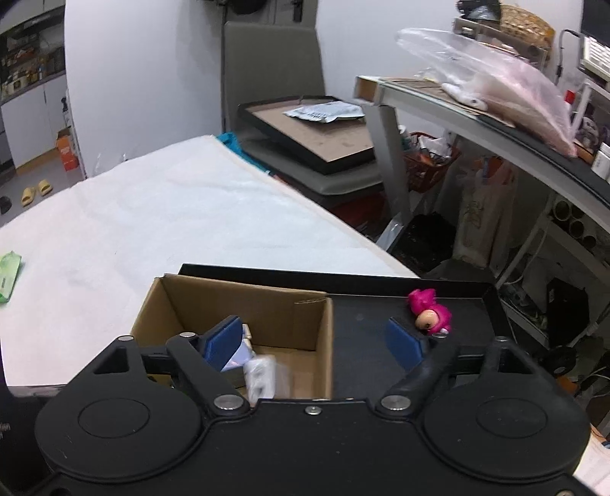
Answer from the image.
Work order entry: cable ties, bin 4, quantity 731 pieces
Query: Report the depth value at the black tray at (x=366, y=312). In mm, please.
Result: 313 mm
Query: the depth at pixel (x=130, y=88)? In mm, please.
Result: 1023 mm
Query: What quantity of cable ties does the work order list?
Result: The work order lists 731 pieces of cable ties.
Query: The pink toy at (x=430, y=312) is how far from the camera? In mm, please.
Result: 283 mm
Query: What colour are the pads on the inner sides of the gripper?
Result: Blue
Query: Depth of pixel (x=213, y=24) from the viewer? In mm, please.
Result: 1087 mm
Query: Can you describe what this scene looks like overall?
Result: A black two-armed gripper is in the foreground, in front of a surface with a white cover. Various items sit within its view, and a chair and a cluttered desk stand behind. Part of another room with cabinets is visible at the far left.
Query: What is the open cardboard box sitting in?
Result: A black tray
